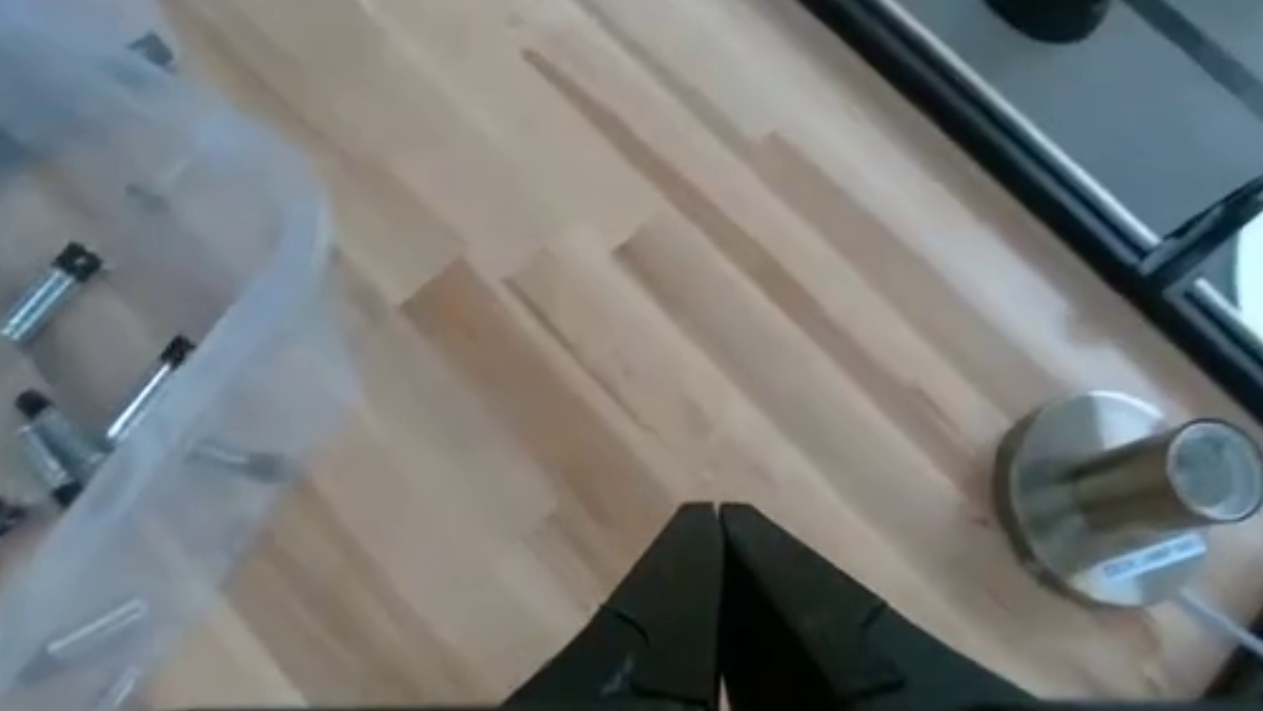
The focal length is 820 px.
[request] Depth to the shiny round metal knob at (1118, 495), please. (Unit: cm) No need to be exact. Just the number.
[reply] 34
[request] What's the minimum gripper opening that fits around the shiny round metal knob at (1118, 495)? (Unit: cm) No need to be exact. Just the number.
[reply] 10
